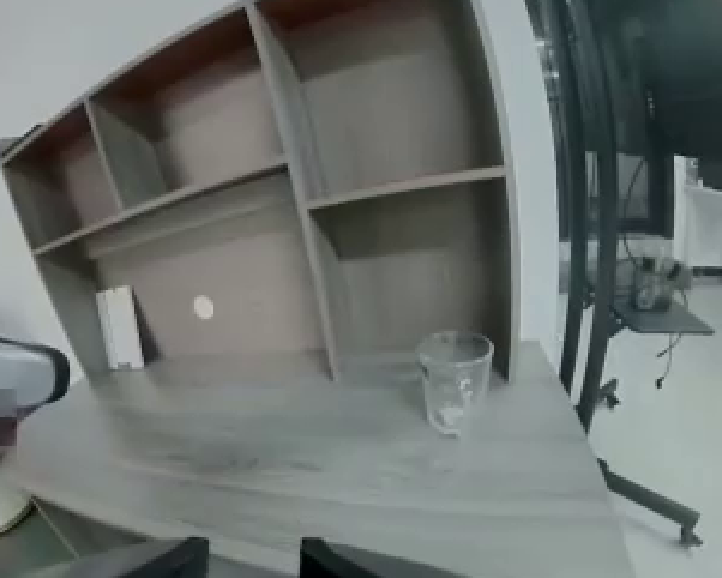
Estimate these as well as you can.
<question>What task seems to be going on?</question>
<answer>The gripper seems to be approaching a desk, perhaps to handle the glass on it.</answer>
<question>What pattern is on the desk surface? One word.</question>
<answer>Woodgrain</answer>
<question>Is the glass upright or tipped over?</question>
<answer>Standing upright</answer>
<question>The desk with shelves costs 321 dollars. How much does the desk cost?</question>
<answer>The desk costs 321 dollars.</answer>
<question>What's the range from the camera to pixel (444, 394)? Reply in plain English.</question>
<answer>Roughly 15.5 inches.</answer>
